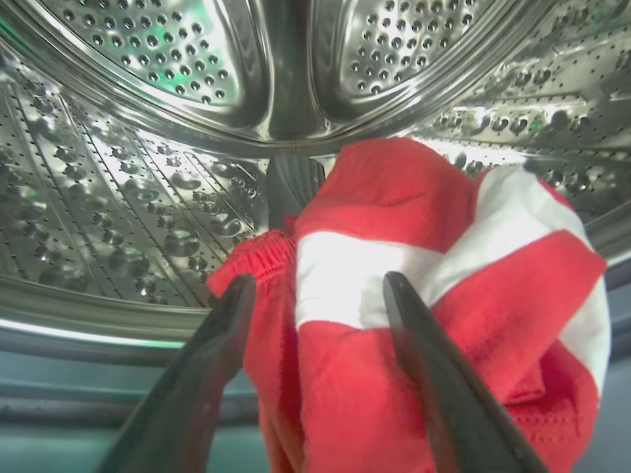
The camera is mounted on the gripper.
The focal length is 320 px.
**Determine the distance from the spot at pixel (85, 316) to the spot at pixel (373, 21). Report lengths in cm. Answer in a sentence.**
My estimate is 32.9 centimeters.

**how far away is the spot at pixel (85, 316) from the camera in this shot
Report lengths in cm. Answer in a sentence.**
It's roughly 13.9 centimeters from the lens.

**How much more distant than the spot at pixel (447, 380) is the spot at pixel (233, 48) (cm)? Tell me briefly.**
Close to 24.6 centimeters.

